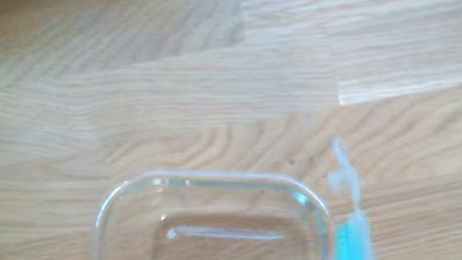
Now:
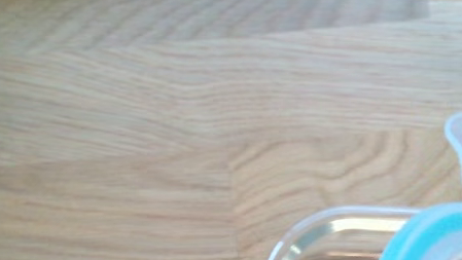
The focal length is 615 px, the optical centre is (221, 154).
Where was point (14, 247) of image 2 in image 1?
out of view
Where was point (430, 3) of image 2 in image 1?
[246, 32]
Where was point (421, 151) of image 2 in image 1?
[242, 140]
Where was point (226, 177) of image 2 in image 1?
[104, 169]
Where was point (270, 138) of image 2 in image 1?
[134, 139]
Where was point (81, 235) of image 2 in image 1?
[7, 217]
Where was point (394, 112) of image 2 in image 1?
[222, 113]
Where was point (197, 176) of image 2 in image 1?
[84, 170]
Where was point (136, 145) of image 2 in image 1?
[43, 151]
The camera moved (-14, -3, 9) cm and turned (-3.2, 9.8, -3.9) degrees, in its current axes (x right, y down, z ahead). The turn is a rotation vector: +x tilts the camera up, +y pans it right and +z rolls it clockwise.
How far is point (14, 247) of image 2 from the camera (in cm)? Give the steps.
Match in image 1: out of view, so can't triangulate
Depth ≈ 27.4 cm
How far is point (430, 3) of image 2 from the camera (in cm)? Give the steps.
Match in image 1: (246, 32)
Lens distortion: small
Without the rotation = (246, 32) rotated by (3.2, -9.8, 3.9) degrees = (150, -7)
Parallax in x = 150 − 430 = -280 px
Pixels from centre = 150 − 221 = -71 px
Depth = (focal length × move right − pixels from centre × move ahead) ÷ parallax = (615 × (-14) − (-71) × 9) ÷ (-280) = (-8610 − (-639)) ÷ (-280) = -7971 ÷ (-280) = 28.5 cm
